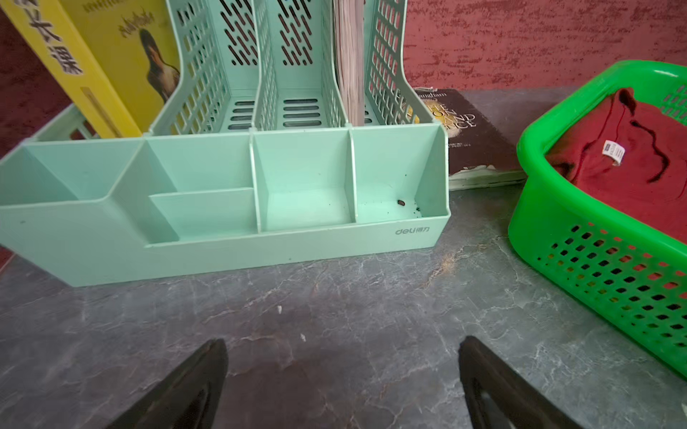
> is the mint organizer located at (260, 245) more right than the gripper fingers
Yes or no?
no
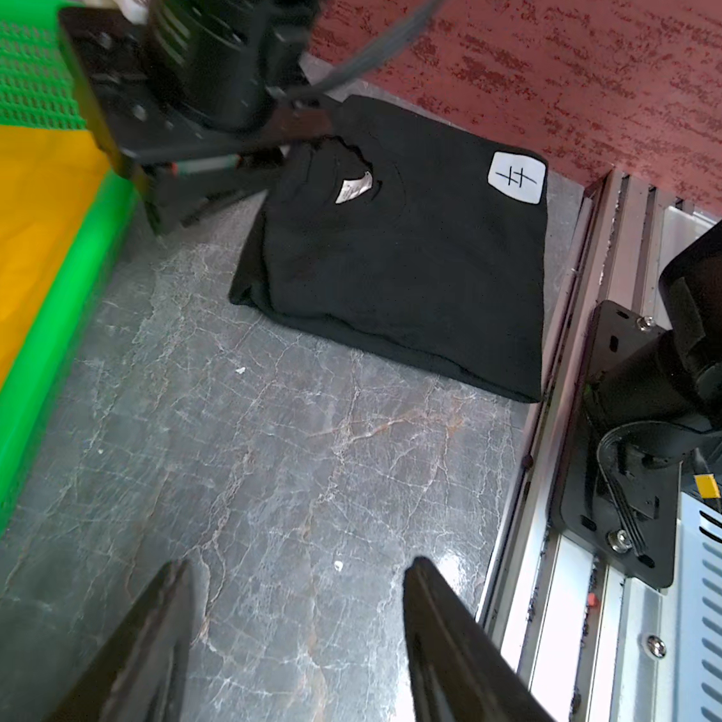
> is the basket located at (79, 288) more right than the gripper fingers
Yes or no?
no
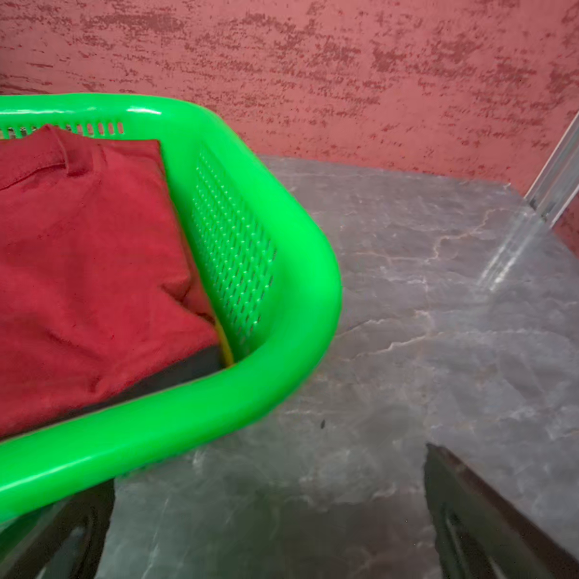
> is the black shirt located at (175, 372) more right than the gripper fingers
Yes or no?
no
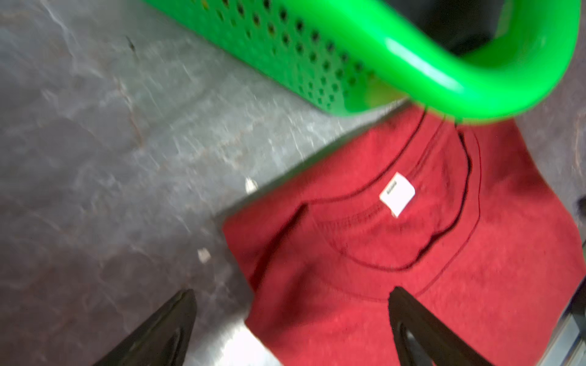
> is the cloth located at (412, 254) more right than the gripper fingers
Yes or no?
yes
